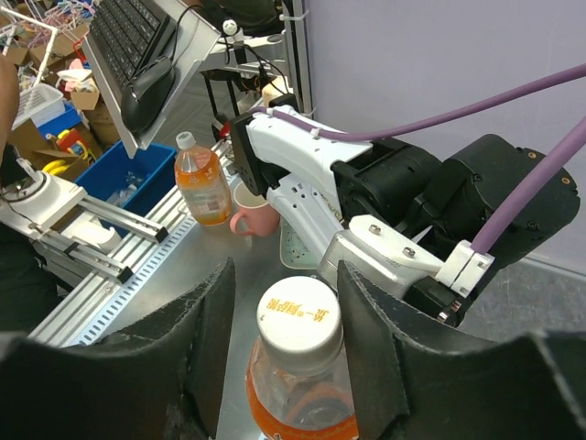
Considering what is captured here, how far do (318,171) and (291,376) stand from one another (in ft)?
0.744

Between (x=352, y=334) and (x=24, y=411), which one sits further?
(x=352, y=334)

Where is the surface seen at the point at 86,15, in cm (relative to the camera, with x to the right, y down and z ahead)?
(-160.4, -161.0, 277.2)

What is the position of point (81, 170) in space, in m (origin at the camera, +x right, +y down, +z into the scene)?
(-1.225, -0.291, 2.067)

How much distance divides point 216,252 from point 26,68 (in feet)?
9.638

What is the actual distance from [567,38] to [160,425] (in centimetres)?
57.1

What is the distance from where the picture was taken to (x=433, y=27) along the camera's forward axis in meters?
0.490

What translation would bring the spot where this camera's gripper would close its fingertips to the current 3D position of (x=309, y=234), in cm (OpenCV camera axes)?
(2.6, -0.3, 32.7)

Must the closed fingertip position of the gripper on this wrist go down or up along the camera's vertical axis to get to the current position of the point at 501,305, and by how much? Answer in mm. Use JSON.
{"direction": "down", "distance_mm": 118}

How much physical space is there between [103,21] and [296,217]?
0.508 meters

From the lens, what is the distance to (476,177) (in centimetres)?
19.7

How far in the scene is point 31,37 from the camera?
2661 mm

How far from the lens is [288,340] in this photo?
0.116 m

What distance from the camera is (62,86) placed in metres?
2.372

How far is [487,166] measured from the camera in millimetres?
199

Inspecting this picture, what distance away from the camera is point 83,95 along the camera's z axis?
2.141m

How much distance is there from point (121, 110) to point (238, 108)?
4.265ft

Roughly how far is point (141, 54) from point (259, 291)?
421mm

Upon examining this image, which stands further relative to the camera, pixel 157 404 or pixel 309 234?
pixel 309 234

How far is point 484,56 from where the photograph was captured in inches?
19.10

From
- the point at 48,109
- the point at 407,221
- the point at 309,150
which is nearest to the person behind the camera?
the point at 407,221

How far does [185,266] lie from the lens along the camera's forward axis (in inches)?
27.88

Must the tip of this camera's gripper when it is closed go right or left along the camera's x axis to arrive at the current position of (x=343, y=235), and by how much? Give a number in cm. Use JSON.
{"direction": "right", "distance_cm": 2.7}

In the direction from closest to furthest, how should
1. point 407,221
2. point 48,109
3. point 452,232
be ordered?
point 452,232 < point 407,221 < point 48,109

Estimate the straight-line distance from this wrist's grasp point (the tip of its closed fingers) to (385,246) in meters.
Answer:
0.050

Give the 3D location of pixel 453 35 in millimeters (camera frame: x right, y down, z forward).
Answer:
(222, -254, 485)
